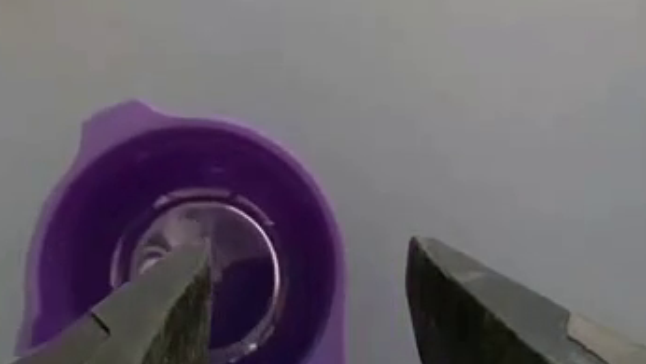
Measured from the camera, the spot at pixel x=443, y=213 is 8.0 inches away.
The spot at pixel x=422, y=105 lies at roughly 8.3 inches from the camera.
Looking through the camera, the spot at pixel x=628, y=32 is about 8.8 inches away.
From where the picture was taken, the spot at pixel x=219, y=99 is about 8.0 inches away.
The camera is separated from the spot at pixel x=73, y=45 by 8.0 inches.
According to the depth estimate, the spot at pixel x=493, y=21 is 8.6 inches from the camera.
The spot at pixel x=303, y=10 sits 8.4 inches from the camera.
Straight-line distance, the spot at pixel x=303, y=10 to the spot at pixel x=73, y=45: 3.2 inches.
